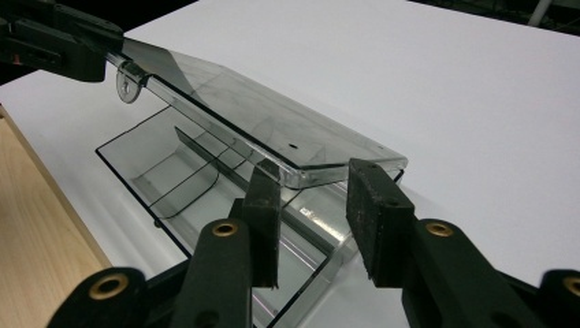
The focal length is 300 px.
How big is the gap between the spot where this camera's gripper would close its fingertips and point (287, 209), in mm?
113

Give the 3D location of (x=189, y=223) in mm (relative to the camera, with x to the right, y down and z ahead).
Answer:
(-74, 44, 220)

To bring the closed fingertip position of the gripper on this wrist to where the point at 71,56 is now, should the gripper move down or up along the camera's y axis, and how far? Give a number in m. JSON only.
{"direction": "up", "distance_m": 0.066}

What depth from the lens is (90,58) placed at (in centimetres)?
16.6

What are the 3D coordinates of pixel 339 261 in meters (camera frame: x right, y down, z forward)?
(0.029, 0.057, 0.174)

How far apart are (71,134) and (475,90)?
0.414 meters

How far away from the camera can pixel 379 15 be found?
1.391 ft

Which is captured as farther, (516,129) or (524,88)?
(524,88)

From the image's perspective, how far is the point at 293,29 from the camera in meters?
0.418

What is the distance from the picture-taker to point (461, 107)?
28.2 centimetres

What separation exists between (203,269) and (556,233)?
237 millimetres

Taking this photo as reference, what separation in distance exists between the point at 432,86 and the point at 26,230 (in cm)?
40.4

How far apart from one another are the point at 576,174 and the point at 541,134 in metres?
0.044

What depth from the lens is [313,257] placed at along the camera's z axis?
19.4 cm

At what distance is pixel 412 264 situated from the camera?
71mm

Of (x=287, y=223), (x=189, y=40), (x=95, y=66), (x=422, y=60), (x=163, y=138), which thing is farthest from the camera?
(x=189, y=40)

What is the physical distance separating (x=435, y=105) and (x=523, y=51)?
0.501 ft

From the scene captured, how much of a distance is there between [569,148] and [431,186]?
122 mm

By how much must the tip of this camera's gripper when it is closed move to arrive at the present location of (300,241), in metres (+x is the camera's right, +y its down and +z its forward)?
(-0.002, 0.046, 0.089)

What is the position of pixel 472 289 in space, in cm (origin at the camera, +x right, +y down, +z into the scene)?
(3.1, 2.1, 5.0)

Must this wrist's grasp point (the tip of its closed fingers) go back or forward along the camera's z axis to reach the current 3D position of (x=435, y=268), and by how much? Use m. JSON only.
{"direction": "back", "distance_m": 0.056}

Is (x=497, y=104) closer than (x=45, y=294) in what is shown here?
No

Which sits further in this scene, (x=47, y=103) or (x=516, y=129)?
(x=47, y=103)

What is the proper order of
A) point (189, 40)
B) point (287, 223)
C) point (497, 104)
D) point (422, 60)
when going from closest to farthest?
point (287, 223) → point (497, 104) → point (422, 60) → point (189, 40)

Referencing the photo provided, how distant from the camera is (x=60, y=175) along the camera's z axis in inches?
10.50

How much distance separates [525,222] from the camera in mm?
201

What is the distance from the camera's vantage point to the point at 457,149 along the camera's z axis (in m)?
0.248
